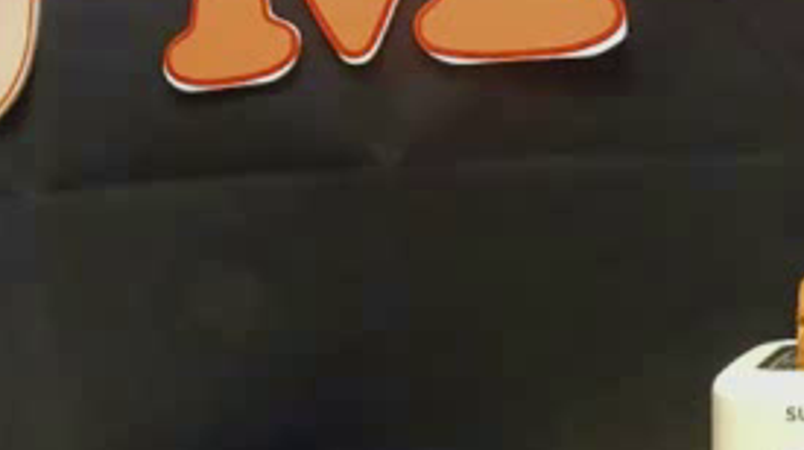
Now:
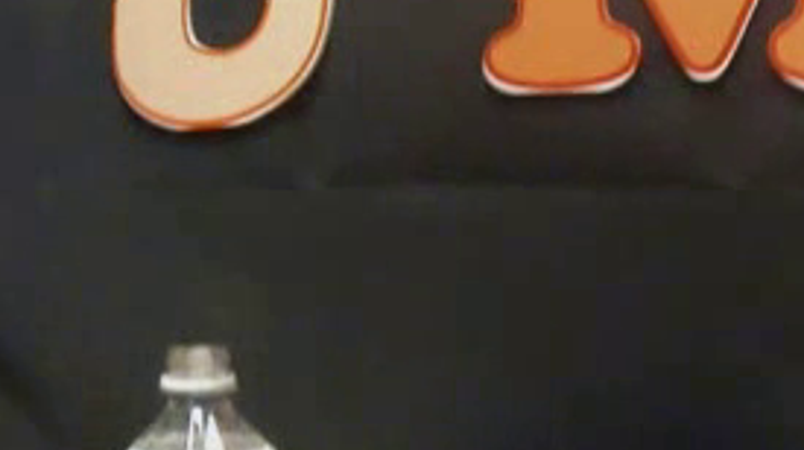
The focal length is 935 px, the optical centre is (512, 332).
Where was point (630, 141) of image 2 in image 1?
[299, 126]
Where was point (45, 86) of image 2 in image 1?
out of view
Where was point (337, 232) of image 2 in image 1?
[50, 235]
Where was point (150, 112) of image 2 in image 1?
out of view
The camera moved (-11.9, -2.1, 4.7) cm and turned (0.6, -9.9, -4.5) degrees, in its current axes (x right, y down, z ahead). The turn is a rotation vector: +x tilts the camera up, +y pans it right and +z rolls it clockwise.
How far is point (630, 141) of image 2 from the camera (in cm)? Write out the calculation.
In image 1: (299, 126)
Lens distortion: too large to triangulate
Depth by eye ≈ 67.8 cm
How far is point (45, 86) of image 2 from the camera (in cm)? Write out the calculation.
In image 1: out of view, so can't triangulate
Depth by eye ≈ 88.4 cm
